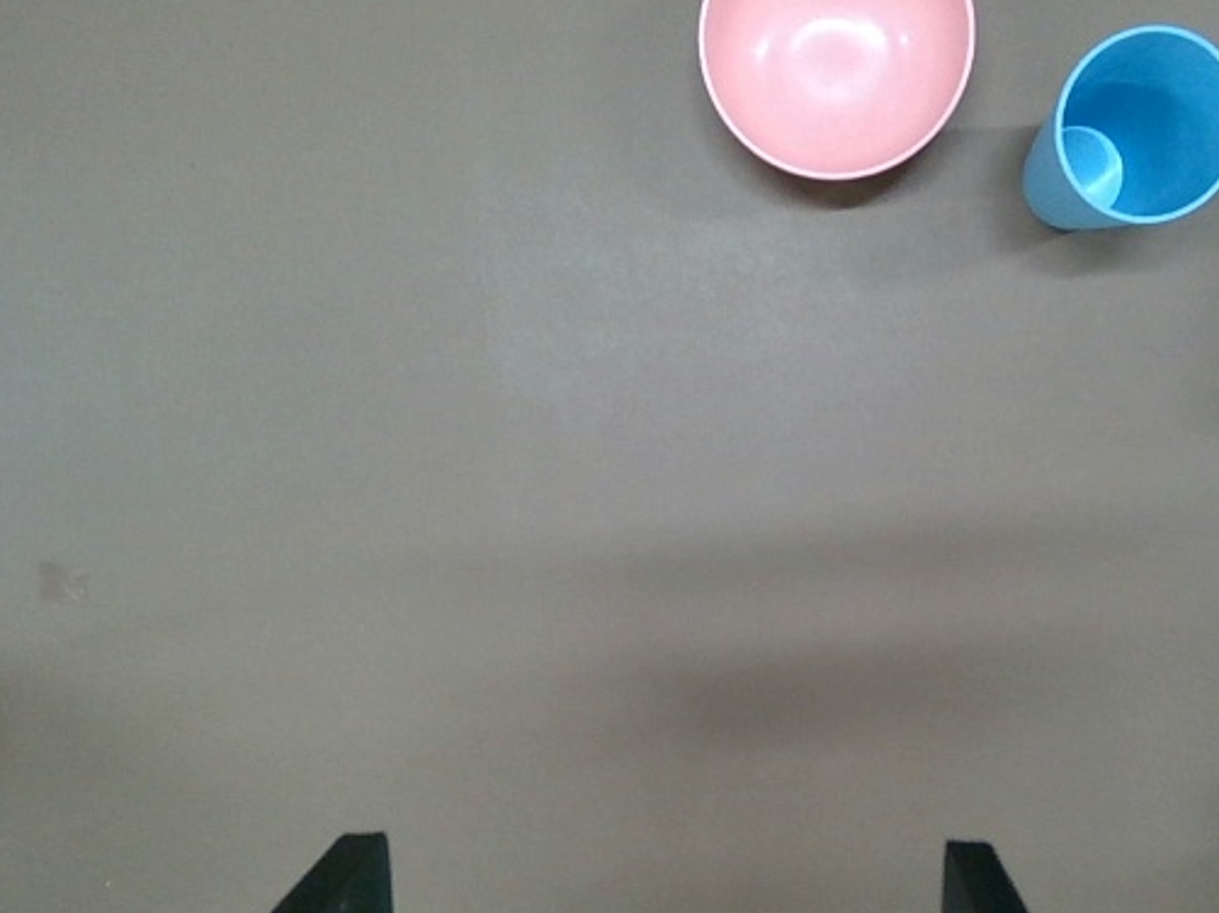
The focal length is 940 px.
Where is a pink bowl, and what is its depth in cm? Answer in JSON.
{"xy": [836, 35], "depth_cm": 49.7}
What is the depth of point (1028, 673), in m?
0.555
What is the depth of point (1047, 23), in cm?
50.6
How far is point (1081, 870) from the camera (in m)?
0.570
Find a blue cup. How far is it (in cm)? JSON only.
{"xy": [1137, 144], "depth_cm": 48.7}
